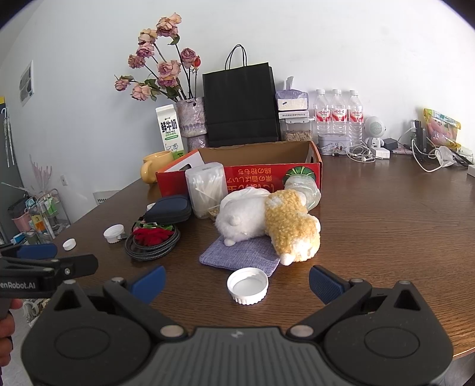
the white-and-yellow plush toy z-depth: 22.8 centimeters
the white-and-yellow plush toy aperture needed: 5.3 centimeters
farther of the orange-edged cardboard box and the yellow mug: the yellow mug
